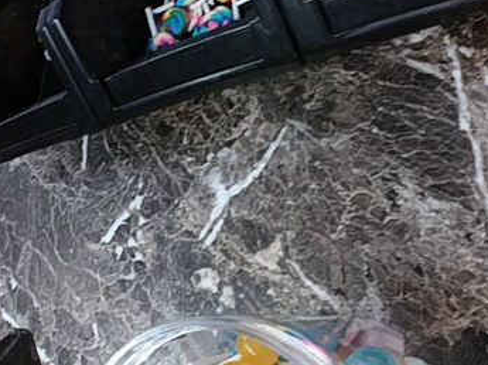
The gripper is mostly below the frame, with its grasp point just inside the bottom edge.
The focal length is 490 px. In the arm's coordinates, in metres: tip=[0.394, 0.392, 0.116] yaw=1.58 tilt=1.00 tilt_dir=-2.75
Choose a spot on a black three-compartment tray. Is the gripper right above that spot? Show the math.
Black three-compartment tray: at (45, 7)
Spot straight below the gripper: (319, 355)
Error right in the picture ≈ -0.137 m
Error up in the picture ≈ 0.167 m
Picture right, in the arm's axes = (cos(yaw), sin(yaw)) = (cos(1.58), sin(1.58)) = (-0.009, 1.000)
Picture up, in the arm's axes = (-sin(yaw), cos(yaw)) = (-1.000, -0.009)
Move = error right × picture right + error up × picture up = -0.137 × (-0.009, 1.000) + 0.167 × (-1.000, -0.009) = (-0.166, -0.139) m
Goal = tip + move = (0.394, 0.392) + (-0.166, -0.139) = (0.228, 0.253) m
Length of the move = √((-0.166)² + (-0.139)²) = 0.217 m
Lined up (within 0.02 m)? 0.217 ≥ 0.02, so no
